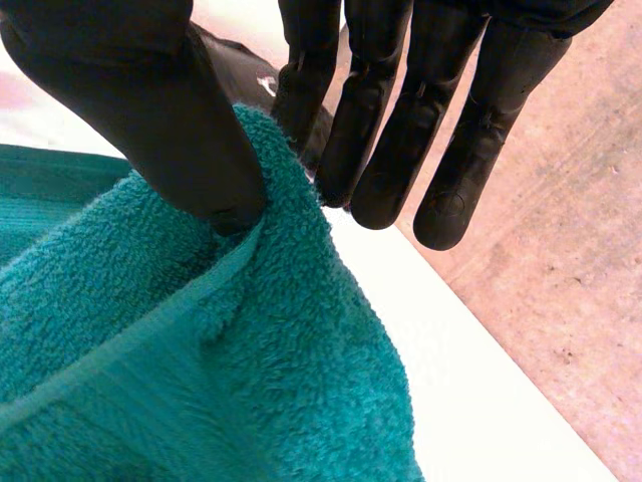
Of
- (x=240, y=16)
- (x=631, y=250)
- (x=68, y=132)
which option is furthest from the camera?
(x=240, y=16)

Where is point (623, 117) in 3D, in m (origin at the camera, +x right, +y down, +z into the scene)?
(0.446, -0.174, 0.570)

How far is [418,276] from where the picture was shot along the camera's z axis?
0.698 meters

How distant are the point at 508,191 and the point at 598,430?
0.392 metres

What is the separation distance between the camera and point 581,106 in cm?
60.5

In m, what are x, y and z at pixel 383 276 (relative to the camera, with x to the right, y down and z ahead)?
(0.103, 0.061, 0.618)

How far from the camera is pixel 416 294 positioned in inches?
25.18

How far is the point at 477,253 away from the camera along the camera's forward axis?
0.710 meters

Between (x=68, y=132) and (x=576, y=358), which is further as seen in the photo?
(x=576, y=358)

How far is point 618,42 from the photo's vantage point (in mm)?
574

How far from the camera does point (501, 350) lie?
2.197ft

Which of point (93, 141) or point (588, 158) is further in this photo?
point (588, 158)

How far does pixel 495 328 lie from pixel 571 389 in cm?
13.9

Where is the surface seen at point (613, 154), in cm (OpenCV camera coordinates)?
(43.7, -12.4, 57.8)

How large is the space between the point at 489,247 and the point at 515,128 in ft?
0.683

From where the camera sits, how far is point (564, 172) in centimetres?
62.0

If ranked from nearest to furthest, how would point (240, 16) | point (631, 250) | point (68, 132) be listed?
point (68, 132) → point (631, 250) → point (240, 16)

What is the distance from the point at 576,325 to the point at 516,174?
0.260 m

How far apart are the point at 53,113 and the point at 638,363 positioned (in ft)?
2.763

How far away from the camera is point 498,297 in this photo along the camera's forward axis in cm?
68.8

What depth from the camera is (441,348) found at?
1.828 feet

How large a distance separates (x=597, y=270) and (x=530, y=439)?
0.269m

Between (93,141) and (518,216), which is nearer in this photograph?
(93,141)
